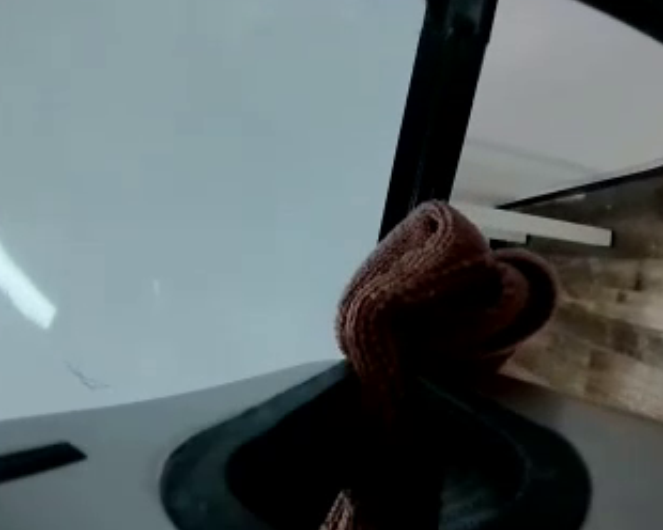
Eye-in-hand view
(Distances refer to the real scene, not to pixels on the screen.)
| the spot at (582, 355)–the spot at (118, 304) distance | 124 cm. |
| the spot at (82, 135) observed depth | 10 cm. |
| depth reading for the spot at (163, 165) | 10 cm. |
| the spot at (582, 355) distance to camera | 90 cm. |
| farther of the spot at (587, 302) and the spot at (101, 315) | The spot at (587, 302). |
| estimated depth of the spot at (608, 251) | 78 cm. |
